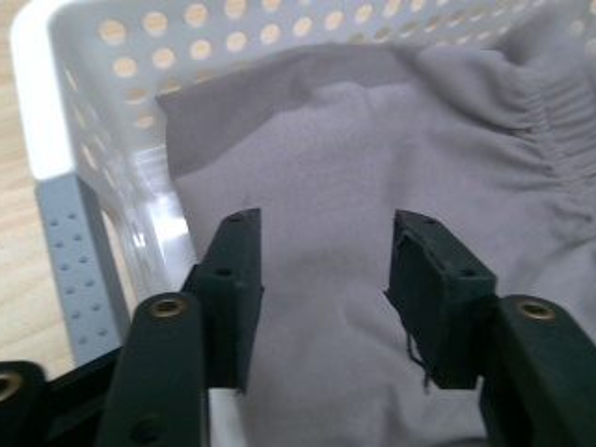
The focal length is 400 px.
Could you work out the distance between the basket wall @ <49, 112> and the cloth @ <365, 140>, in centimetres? 13.1
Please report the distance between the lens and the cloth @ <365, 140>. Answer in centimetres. 19.2
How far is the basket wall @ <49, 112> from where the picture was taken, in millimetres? 108
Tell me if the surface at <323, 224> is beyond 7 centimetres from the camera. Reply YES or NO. YES
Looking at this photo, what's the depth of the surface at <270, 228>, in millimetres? 166
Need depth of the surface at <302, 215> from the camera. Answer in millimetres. 171
